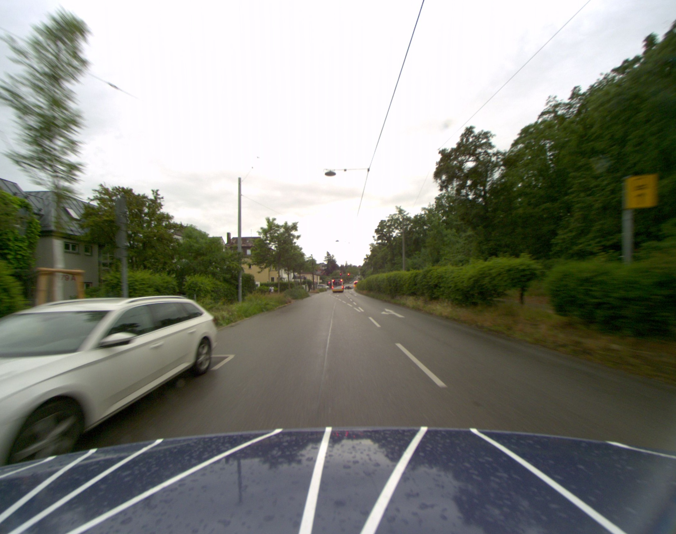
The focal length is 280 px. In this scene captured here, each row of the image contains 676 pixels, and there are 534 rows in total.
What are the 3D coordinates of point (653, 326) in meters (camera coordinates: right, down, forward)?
(5.35, 1.03, 4.91)

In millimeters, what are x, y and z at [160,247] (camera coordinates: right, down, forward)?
(-12774, -1347, 19965)

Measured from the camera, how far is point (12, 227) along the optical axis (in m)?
13.4

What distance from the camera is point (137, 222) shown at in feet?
76.9

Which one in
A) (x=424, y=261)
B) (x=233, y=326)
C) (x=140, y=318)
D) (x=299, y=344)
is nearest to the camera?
(x=140, y=318)

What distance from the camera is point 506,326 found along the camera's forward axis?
859cm

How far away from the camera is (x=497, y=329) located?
8.95 metres

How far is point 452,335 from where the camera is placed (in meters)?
8.93

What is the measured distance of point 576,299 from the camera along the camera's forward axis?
6226 millimetres

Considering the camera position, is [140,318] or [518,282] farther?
[518,282]

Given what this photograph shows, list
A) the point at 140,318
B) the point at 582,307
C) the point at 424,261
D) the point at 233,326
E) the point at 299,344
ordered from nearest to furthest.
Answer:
1. the point at 140,318
2. the point at 582,307
3. the point at 299,344
4. the point at 233,326
5. the point at 424,261

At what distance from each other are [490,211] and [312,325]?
1436 cm

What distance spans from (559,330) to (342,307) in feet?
47.5

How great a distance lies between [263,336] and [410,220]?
155 ft

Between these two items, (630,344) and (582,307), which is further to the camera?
(582,307)

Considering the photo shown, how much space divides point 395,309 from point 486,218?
8251 mm

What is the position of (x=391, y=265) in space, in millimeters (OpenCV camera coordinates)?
(11143, -238, 60444)

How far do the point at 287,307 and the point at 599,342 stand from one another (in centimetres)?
1803

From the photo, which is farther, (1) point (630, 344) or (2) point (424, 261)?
(2) point (424, 261)

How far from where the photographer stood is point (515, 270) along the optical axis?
831 centimetres

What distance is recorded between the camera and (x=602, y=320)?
5781mm

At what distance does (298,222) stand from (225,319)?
1584cm

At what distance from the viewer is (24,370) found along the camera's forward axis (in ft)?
8.47
